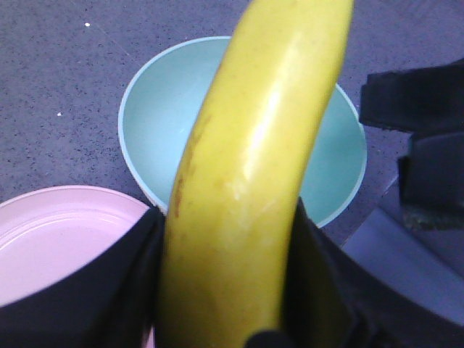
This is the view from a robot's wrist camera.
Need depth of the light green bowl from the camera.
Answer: The estimated depth of the light green bowl from the camera is 0.329 metres.
